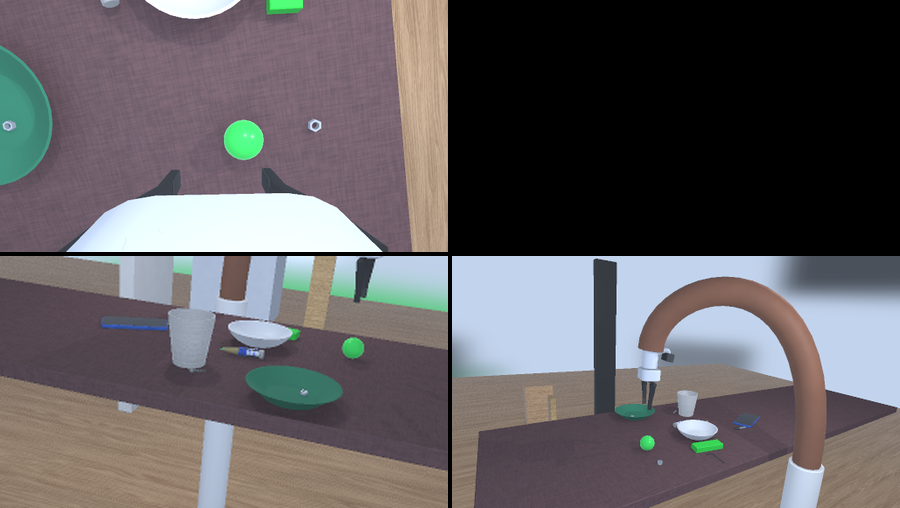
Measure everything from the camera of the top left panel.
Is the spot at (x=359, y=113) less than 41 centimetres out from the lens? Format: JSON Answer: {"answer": true}
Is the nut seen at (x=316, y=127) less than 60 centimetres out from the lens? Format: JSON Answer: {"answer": true}
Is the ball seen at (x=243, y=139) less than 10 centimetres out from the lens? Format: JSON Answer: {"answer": false}
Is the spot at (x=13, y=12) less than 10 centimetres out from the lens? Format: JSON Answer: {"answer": false}
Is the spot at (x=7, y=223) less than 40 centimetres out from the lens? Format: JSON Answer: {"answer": true}
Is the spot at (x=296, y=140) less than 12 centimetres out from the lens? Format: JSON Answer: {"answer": false}
